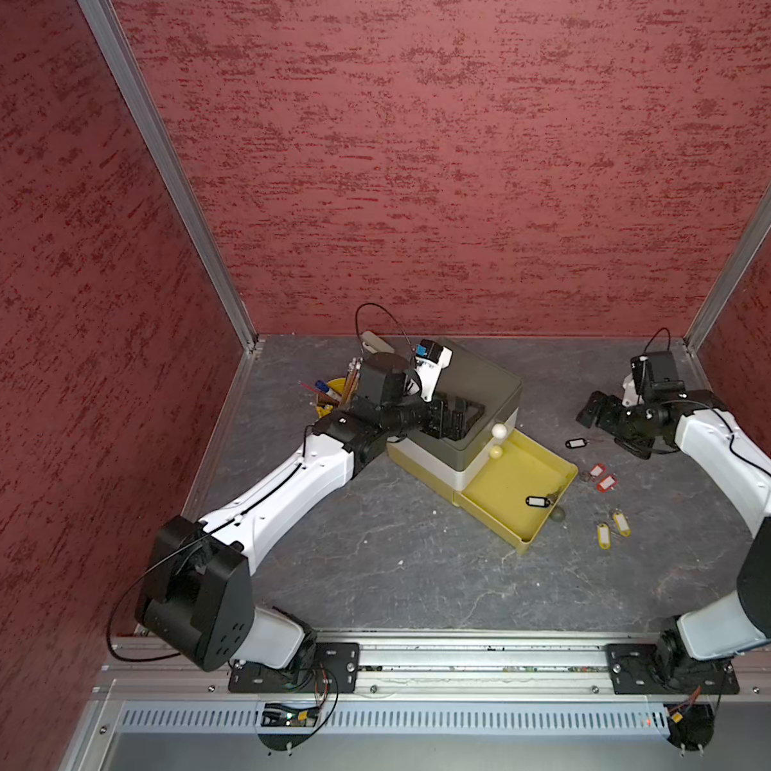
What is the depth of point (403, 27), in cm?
73.3
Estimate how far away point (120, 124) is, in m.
0.790
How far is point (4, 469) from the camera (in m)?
0.582
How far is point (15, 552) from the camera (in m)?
0.599
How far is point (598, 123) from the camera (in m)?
0.850
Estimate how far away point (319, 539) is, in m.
0.896
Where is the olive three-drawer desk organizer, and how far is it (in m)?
(448, 465), 0.829 m
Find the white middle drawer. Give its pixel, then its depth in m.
(425, 455), 0.851 m
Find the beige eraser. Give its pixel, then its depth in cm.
(370, 341), 118.4 cm
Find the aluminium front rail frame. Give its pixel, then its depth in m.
(408, 684), 0.744 m
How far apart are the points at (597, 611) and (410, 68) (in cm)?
98.4
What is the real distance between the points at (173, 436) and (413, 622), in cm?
60.1
